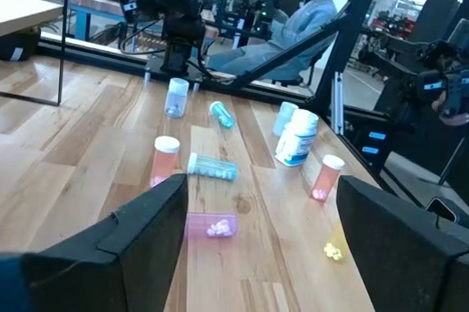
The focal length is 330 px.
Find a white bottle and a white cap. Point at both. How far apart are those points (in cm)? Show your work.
White bottle: at (299, 135), depth: about 49.4 cm
White cap: at (167, 143), depth: about 35.2 cm
Difference in the image plane: about 16.8 cm
Depth difference = 49.4 - 35.2 = 14.2 cm
Straight-line distance = sqrt(difference in the image plane^2 + depth difference^2) = sqrt(16.8^2 + 14.2^2) = 22.0 cm
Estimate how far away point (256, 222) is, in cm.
37.0
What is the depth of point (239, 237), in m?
0.34
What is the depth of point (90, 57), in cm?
69.2
